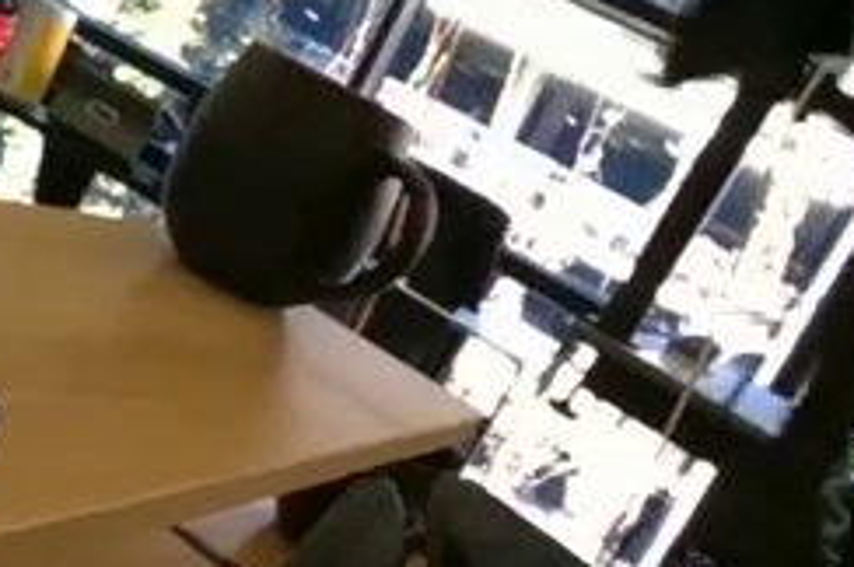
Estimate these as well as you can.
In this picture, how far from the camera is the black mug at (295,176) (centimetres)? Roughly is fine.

50

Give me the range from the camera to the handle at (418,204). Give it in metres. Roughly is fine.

0.53

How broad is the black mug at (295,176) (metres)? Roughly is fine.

0.12

